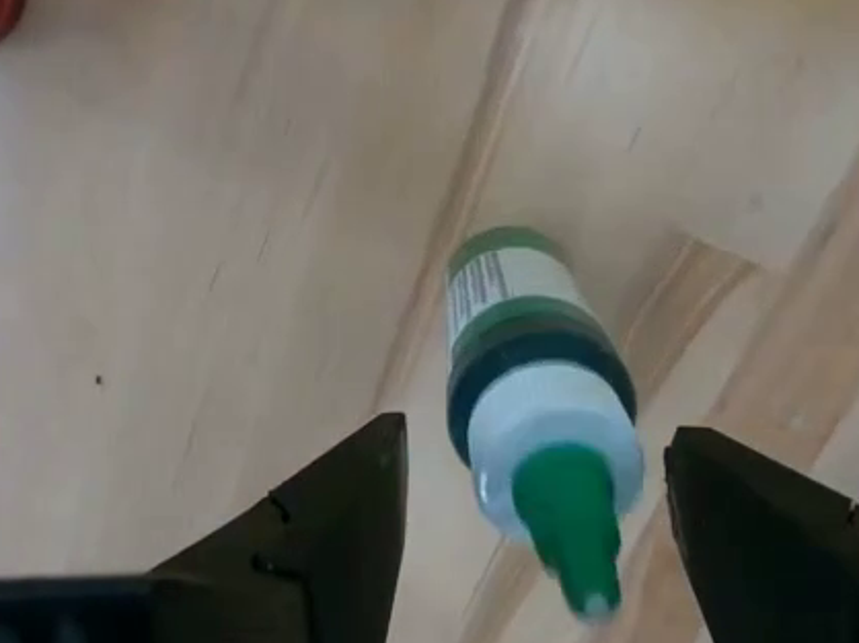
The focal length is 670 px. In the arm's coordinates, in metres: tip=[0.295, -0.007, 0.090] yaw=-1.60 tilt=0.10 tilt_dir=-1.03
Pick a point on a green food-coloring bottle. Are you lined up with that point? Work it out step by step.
Green food-coloring bottle: pixel (527, 374)
Going straight down, the gripper lands at: (546, 447)
Error right in the picture: about -0.002 m
Error up in the picture: about 0.012 m
Picture right, in the arm's axes = (cos(yaw), sin(yaw)) = (cos(-1.60), sin(-1.60)) = (-0.029, -1.000)
Picture up, in the arm's axes = (-sin(yaw), cos(yaw)) = (1.000, -0.029)
Move = error right * picture right + error up * picture up = -0.002 * (-0.029, -1.000) + 0.012 * (1.000, -0.029) = (0.012, 0.002) m
Goal = tip + move = (0.295, -0.007) + (0.012, 0.002) = (0.307, -0.005) m
Distance to move = sqrt(0.012^2 + 0.002^2) = 0.012 m
Lined up (within 0.02 m)? 0.012 < 0.02, so yes
